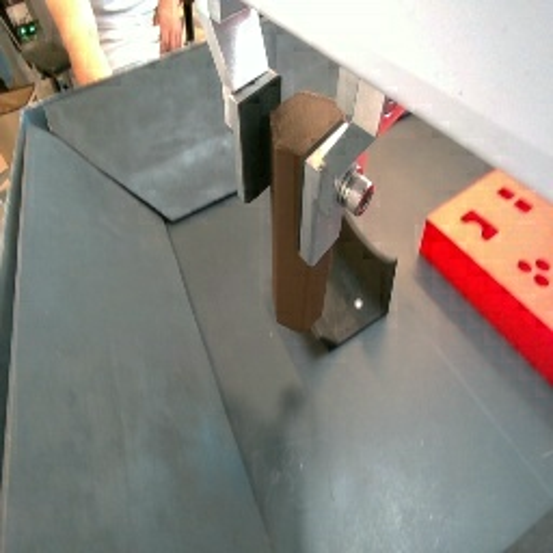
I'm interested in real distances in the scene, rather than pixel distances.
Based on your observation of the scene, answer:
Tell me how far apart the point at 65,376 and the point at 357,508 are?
0.921 ft

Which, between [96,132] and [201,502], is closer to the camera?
[201,502]

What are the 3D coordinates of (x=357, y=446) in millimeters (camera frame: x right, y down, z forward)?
(91, 134, 352)

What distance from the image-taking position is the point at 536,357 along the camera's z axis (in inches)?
14.51

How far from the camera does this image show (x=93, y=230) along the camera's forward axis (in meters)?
0.442

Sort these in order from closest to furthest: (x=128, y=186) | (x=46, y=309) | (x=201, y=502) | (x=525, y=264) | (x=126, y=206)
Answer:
1. (x=201, y=502)
2. (x=46, y=309)
3. (x=525, y=264)
4. (x=126, y=206)
5. (x=128, y=186)

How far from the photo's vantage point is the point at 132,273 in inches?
17.12

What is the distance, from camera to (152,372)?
34.8 cm

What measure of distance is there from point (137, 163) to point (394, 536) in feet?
1.766

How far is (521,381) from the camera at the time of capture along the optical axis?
369 millimetres

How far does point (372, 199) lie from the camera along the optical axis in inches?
21.93

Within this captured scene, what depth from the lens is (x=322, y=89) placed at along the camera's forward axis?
63.9cm

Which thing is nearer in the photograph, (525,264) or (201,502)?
(201,502)

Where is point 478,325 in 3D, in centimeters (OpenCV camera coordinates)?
(25.7, 4.5, 41.2)

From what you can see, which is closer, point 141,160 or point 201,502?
point 201,502

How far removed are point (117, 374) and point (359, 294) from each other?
298 mm

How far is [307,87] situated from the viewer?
632mm

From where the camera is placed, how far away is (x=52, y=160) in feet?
1.591

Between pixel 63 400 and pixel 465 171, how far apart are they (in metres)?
0.618

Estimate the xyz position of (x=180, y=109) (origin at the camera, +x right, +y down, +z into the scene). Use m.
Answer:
(-0.157, -0.219, 0.585)

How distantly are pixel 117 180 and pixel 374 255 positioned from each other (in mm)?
424

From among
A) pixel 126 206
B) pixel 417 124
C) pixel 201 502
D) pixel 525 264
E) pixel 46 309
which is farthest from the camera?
pixel 417 124

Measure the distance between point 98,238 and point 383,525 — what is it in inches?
16.12
